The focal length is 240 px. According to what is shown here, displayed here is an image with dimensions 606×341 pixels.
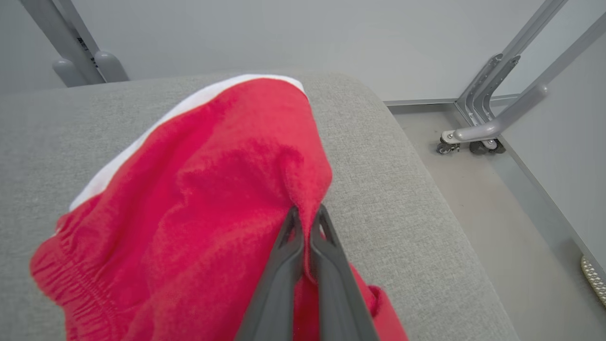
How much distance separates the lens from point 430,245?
0.19 m

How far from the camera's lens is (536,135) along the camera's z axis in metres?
0.59

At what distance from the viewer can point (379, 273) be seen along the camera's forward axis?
0.17m

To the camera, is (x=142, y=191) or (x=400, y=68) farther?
(x=400, y=68)

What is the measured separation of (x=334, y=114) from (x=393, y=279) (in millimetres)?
165

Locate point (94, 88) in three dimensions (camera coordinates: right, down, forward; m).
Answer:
(-0.206, -0.080, 0.226)

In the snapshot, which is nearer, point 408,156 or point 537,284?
point 408,156

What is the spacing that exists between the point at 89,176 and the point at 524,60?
983mm

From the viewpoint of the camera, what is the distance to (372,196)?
20.6 cm

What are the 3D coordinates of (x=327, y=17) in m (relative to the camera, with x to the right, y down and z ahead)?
(0.051, -0.323, 0.496)

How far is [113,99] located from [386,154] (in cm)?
26.9

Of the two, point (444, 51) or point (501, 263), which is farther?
point (444, 51)

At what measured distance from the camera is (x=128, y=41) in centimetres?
44.3

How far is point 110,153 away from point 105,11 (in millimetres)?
382

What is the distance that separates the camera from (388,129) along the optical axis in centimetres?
26.2

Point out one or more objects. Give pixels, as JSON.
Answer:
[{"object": "garment", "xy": [203, 200]}]

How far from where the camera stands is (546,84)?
1.823 ft

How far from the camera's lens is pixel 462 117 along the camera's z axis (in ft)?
2.46
